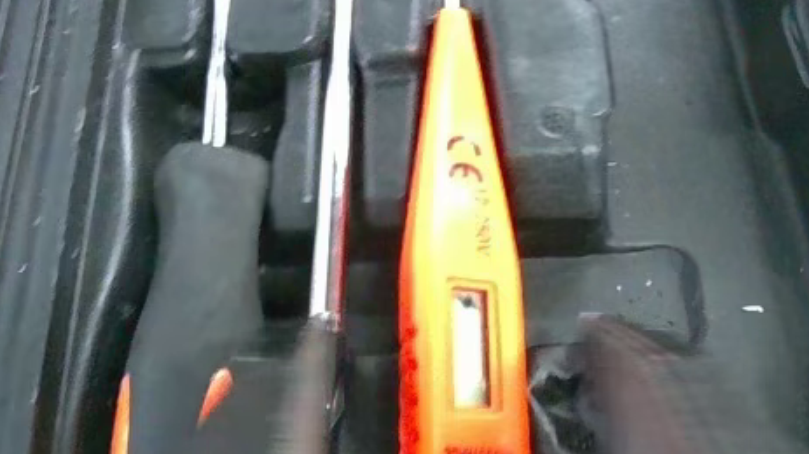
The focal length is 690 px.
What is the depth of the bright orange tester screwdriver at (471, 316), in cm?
10.6
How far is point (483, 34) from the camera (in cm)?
12.0
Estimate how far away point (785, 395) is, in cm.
11.4
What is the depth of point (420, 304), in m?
0.101
